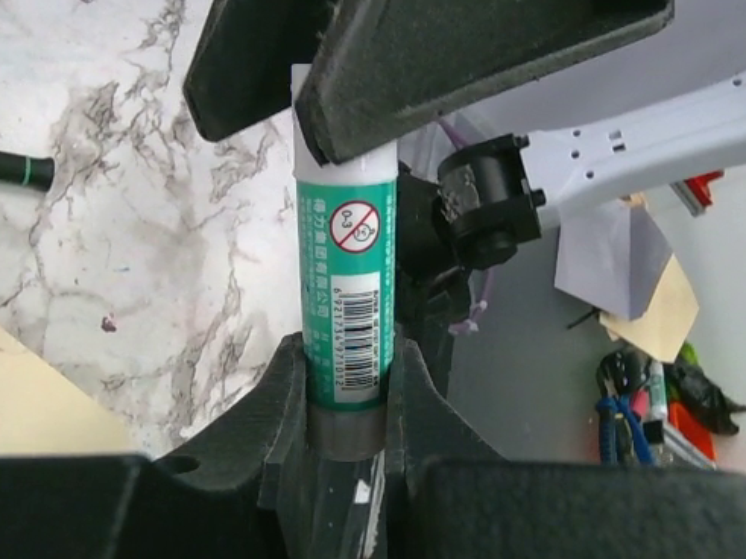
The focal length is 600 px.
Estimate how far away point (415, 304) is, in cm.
53.2
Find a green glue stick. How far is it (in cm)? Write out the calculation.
Pixel: (345, 201)
Endpoints: (300, 290), (393, 287)
Size in pixels = sqrt((393 - 300)^2 + (290 - 287)^2) = 93 px
True size ≈ 1.9 cm
Distance = focal length * true size / size in pixels = 600 * 1.9 / 93 = 12.3 cm
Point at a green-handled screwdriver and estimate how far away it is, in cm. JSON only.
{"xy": [32, 172], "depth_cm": 32.3}
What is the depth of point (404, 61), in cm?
9.7
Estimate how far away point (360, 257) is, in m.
0.116
